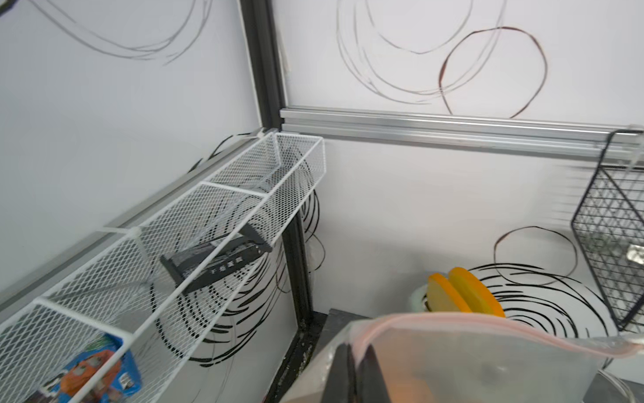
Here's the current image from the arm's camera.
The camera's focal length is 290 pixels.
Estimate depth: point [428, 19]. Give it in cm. around 34.2 cm
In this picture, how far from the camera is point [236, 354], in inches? around 18.8 in
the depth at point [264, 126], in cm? around 44.5 cm
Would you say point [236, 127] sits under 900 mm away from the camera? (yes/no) yes
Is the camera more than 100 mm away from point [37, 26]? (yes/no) yes
